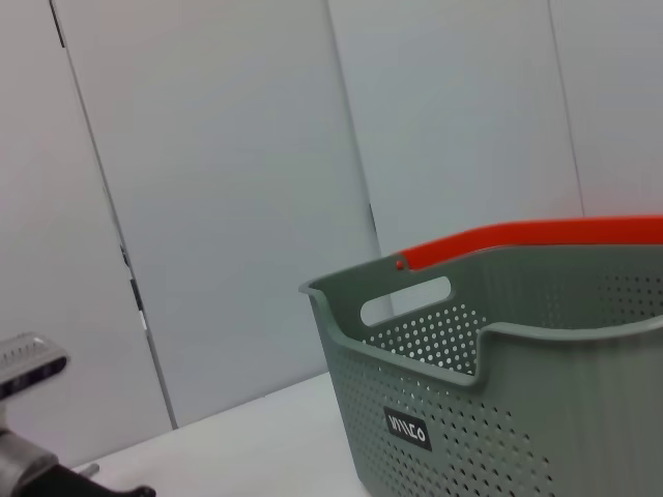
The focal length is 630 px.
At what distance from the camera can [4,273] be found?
779mm

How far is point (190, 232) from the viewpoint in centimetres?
86.4

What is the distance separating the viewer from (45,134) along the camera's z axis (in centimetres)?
78.8

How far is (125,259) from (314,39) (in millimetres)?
412

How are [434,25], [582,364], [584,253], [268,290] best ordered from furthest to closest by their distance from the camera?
[268,290]
[434,25]
[584,253]
[582,364]

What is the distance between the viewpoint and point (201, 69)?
0.86 metres

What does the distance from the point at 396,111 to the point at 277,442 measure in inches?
17.86

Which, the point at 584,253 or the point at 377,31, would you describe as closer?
the point at 584,253

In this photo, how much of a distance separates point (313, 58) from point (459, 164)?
295 millimetres

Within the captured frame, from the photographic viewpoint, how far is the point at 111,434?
0.84m

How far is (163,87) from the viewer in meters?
0.84

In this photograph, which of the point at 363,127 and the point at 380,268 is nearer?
the point at 380,268

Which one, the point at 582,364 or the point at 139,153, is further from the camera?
the point at 139,153

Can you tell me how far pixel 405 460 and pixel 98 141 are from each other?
57.6cm

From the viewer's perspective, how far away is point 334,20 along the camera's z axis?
35.99 inches

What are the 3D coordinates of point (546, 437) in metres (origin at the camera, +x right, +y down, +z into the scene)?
(0.108, 0.097, 0.329)

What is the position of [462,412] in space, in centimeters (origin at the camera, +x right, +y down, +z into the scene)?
(7.6, 9.9, 38.5)

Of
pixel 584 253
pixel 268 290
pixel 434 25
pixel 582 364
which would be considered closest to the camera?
pixel 582 364

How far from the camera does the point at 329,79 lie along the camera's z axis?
3.054 feet

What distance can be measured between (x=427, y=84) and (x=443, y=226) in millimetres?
183

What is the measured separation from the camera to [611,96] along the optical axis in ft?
1.88

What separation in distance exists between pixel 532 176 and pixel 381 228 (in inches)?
12.43

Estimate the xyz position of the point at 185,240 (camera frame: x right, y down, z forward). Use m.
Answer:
(-0.209, -0.014, 0.862)
